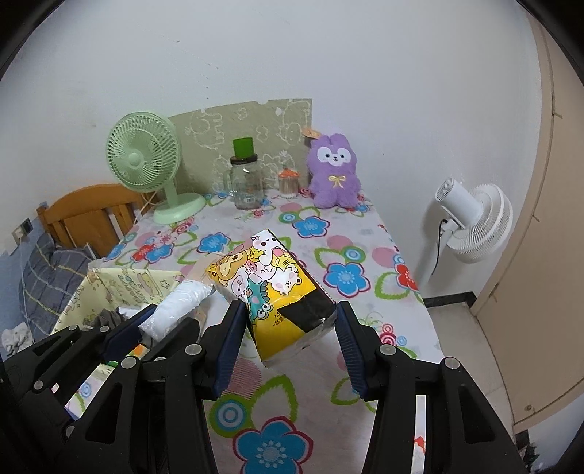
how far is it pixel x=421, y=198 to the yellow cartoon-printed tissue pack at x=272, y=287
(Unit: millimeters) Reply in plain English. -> Close to 795 mm.
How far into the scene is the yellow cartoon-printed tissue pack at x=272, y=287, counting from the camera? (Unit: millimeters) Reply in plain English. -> Looks like 119 mm.
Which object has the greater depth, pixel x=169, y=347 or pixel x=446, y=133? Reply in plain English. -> It would be pixel x=446, y=133.
